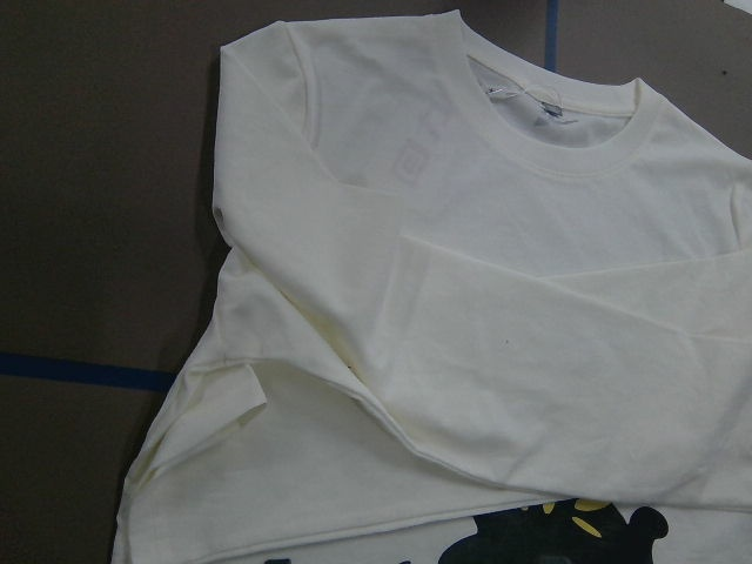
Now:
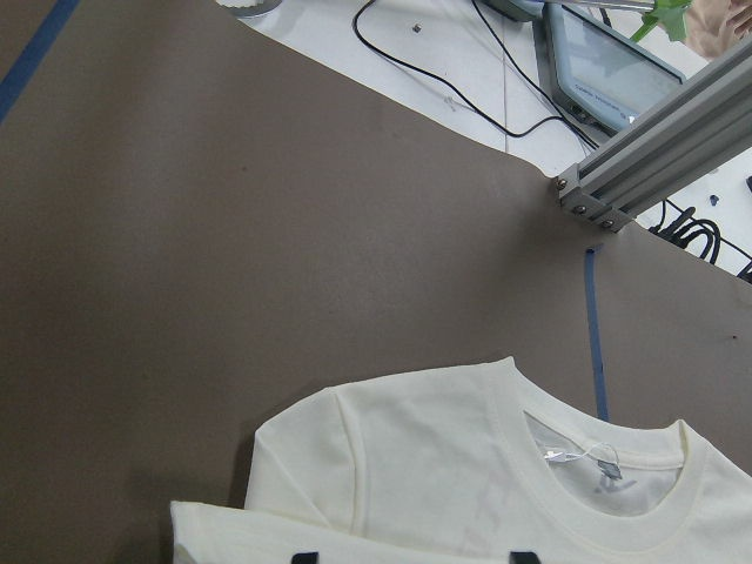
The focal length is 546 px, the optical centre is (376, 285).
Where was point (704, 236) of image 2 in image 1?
out of view
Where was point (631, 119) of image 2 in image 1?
out of view
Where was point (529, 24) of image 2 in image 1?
out of view
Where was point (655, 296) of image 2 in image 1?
out of view
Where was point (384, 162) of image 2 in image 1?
out of view
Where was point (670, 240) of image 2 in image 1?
out of view
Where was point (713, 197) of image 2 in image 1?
out of view
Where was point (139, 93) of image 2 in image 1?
out of view
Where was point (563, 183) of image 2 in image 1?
out of view
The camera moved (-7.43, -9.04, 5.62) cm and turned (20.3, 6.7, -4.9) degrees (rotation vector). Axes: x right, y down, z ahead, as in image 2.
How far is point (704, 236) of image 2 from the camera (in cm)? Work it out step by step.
In image 1: out of view, so can't triangulate
Depth by eye ≈ 66.2 cm
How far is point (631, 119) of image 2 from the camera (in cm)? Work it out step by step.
In image 1: out of view, so can't triangulate
Depth by eye ≈ 75.5 cm
